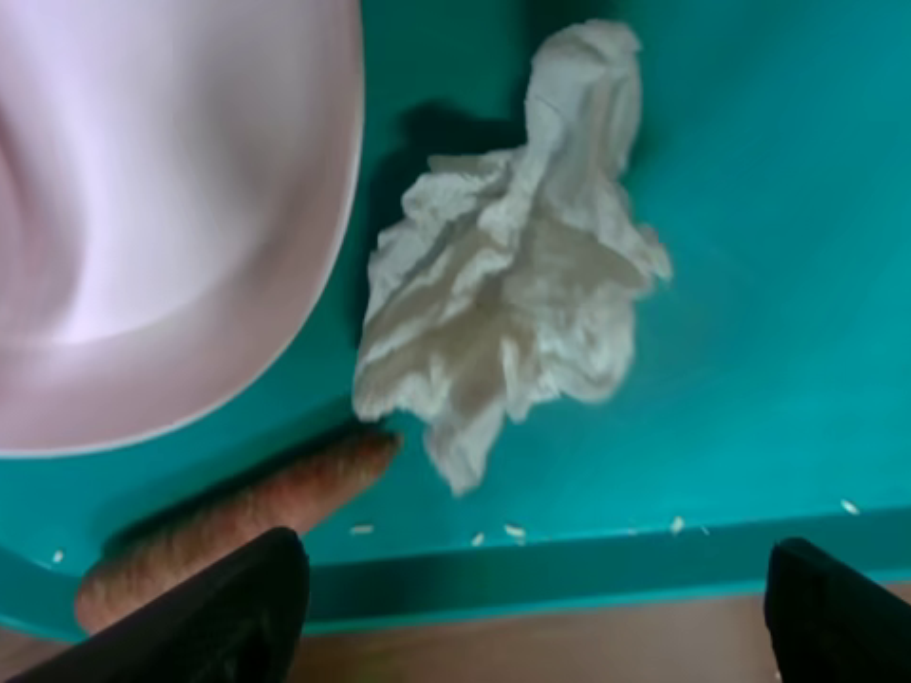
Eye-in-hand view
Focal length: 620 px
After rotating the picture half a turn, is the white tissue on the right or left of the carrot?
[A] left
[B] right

A

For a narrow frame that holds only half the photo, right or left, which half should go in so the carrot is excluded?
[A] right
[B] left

A

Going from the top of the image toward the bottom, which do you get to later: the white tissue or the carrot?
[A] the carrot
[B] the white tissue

A

